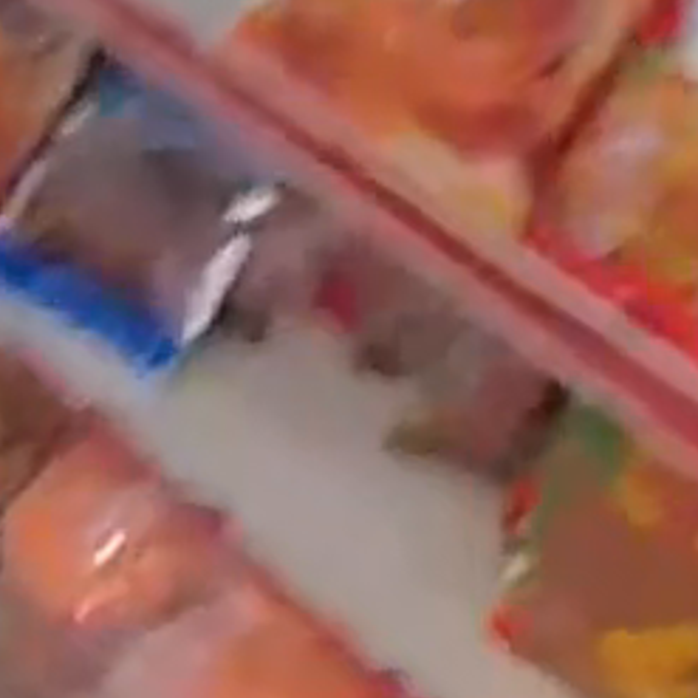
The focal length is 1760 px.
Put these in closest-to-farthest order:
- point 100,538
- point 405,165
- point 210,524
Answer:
point 405,165 < point 210,524 < point 100,538

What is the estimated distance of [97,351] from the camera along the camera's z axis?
3.904 feet

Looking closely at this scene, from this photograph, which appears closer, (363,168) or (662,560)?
(363,168)

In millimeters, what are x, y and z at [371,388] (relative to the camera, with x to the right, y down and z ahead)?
(15, 25, 1111)

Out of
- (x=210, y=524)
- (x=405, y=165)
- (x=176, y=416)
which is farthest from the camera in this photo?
(x=176, y=416)

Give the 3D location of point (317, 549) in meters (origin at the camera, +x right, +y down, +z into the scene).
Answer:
(-0.019, 0.127, 1.131)

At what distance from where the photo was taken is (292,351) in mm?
1135

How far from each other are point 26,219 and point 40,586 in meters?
0.287

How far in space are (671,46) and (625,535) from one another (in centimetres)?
34.0

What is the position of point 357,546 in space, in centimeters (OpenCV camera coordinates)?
(0.6, 12.4, 112.2)

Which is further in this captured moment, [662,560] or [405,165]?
[662,560]

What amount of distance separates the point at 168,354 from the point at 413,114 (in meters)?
0.451

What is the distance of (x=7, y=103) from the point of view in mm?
1247

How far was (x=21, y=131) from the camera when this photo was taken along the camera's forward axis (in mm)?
1249

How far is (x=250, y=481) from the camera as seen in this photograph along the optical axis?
3.766 feet

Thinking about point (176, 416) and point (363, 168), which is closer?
point (363, 168)

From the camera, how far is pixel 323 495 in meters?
1.132

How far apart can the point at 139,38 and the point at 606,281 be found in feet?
0.925

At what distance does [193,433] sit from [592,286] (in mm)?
505

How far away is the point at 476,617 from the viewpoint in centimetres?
106.6

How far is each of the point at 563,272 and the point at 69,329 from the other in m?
0.569

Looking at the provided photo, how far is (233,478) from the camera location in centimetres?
115.3

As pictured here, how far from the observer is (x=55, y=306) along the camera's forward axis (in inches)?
47.93
